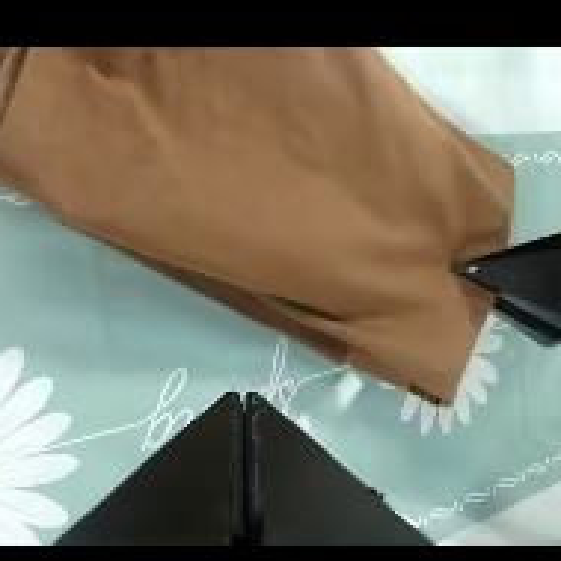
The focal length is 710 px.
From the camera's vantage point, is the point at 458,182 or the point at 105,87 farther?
the point at 458,182

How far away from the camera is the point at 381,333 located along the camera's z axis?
0.423m

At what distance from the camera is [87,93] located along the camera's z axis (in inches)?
12.31

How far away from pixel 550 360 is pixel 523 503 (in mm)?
108

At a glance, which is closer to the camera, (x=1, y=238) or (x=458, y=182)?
(x=1, y=238)

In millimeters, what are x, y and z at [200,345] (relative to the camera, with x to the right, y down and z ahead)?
(-41, 33, 362)

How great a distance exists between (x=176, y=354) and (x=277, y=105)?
0.142m

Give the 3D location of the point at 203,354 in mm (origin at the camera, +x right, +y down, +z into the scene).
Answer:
(-39, 38, 363)

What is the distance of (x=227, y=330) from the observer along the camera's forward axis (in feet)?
1.218

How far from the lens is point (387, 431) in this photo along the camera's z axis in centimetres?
44.1

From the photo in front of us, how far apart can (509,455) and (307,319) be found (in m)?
0.216

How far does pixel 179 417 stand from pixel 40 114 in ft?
0.517

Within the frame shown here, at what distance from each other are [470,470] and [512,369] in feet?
0.261

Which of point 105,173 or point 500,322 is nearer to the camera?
point 105,173

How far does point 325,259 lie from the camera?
38.9 cm

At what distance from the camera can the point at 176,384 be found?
354 mm

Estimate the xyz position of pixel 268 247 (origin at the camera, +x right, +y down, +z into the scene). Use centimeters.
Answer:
(-0.6, -1.7, 36.9)

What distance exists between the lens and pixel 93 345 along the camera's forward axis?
0.328 metres

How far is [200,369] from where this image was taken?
1.187ft

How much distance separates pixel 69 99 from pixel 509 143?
319 mm

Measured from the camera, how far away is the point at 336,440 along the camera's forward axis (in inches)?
16.39
